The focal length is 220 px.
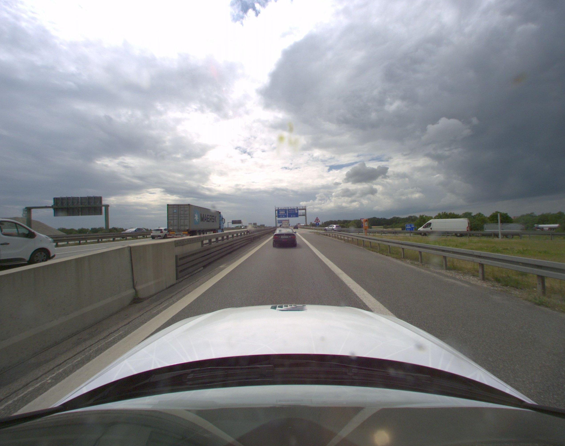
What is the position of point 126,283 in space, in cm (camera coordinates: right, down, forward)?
(-301, 116, 422)

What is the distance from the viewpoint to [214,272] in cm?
724

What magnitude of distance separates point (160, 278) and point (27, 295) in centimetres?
260

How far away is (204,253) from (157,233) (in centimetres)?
2201

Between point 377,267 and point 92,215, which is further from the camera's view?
point 92,215

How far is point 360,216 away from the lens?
47.6 metres

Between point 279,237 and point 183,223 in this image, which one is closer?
point 279,237

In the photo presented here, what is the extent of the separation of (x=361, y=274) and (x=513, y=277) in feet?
12.5

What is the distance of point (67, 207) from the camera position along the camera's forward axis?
1853 inches

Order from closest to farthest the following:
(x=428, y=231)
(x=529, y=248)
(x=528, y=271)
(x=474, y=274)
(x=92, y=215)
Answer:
(x=528, y=271)
(x=474, y=274)
(x=529, y=248)
(x=428, y=231)
(x=92, y=215)

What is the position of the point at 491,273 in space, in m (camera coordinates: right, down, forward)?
(6.18, 1.46, 6.30)

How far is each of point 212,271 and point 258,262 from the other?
6.98ft

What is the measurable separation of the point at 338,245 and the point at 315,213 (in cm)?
2876

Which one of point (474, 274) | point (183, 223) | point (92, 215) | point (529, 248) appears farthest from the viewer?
point (92, 215)

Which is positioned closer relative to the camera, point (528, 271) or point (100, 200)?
point (528, 271)

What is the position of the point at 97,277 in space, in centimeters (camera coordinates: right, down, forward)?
(-308, 89, 364)

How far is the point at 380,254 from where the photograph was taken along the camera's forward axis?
10.6m

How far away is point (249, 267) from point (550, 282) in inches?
321

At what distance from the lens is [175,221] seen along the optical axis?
888 inches

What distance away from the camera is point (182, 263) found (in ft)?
20.3

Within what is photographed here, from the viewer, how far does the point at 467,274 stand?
6120 mm

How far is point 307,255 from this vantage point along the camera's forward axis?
10.7 metres

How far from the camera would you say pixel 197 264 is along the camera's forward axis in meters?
7.33
